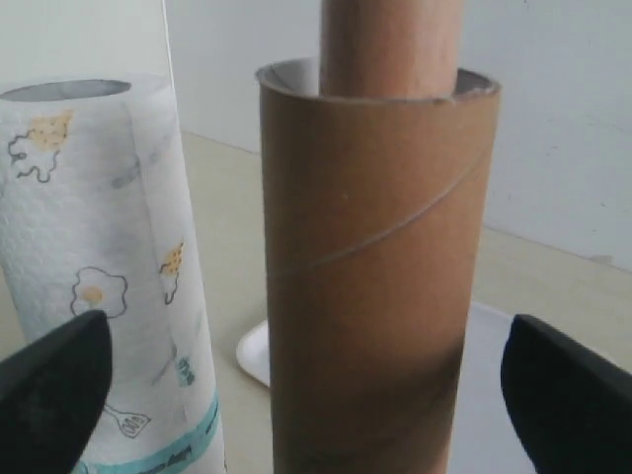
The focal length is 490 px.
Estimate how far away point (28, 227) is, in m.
0.181
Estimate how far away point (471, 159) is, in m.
0.088
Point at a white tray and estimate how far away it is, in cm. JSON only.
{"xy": [486, 444], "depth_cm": 33.2}
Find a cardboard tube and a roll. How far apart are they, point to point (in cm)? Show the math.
Cardboard tube: pixel (376, 183), depth ~ 8.5 cm
Roll: pixel (97, 229), depth ~ 18.5 cm
Gap across the image ~ 9.3 cm
Depth gap = 18.5 - 8.5 = 10.0 cm
Distance = sqrt(gap across the image**2 + depth gap**2) = sqrt(9.3**2 + 10.0**2) = 13.7 cm
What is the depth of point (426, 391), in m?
0.107
